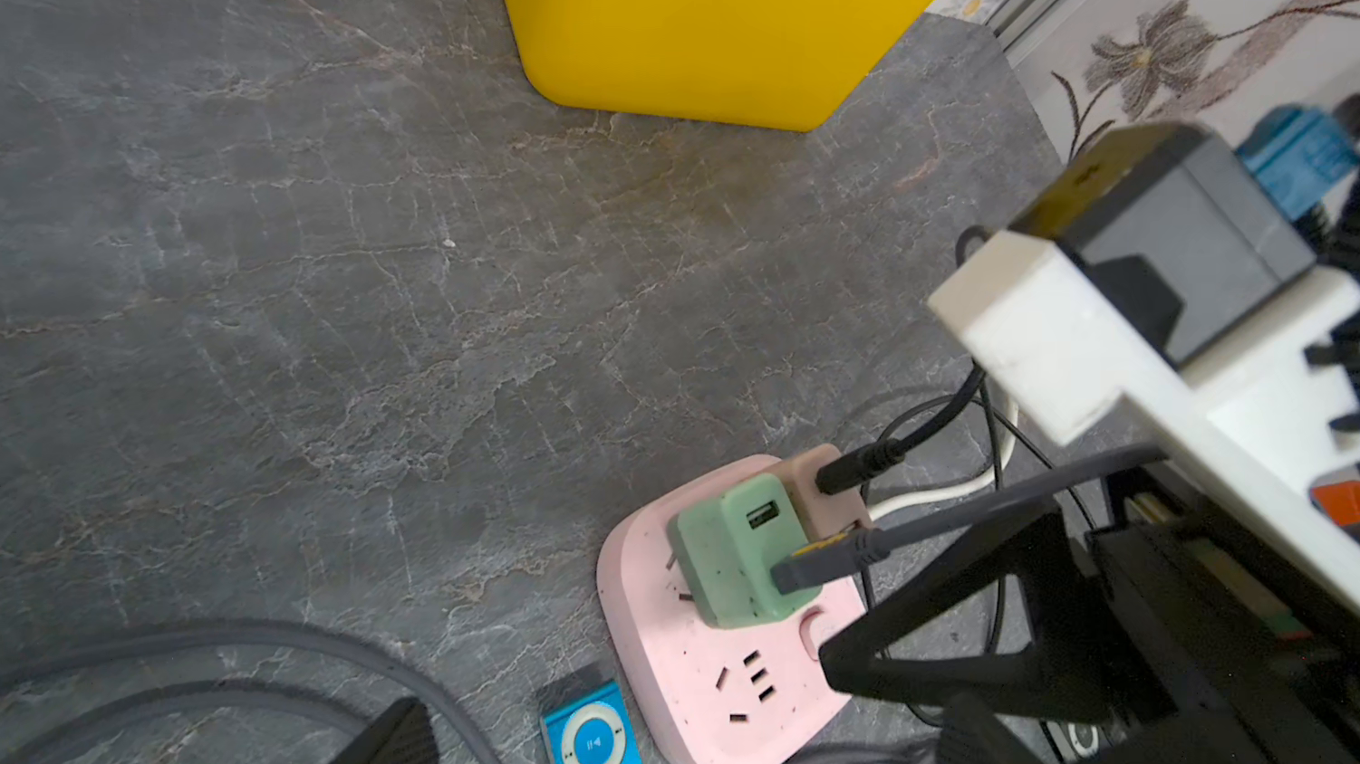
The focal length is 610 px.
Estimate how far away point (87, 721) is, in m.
0.161
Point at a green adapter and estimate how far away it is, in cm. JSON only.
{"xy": [734, 533], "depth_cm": 18.7}
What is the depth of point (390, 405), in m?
0.226
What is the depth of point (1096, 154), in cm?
10.0
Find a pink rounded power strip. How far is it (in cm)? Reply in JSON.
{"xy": [734, 695], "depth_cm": 21.4}
